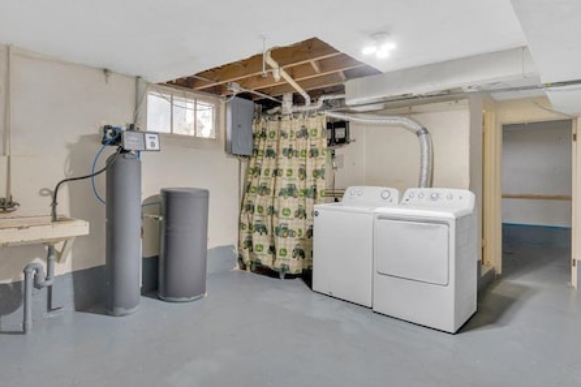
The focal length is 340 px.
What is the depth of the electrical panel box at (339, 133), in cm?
423.0
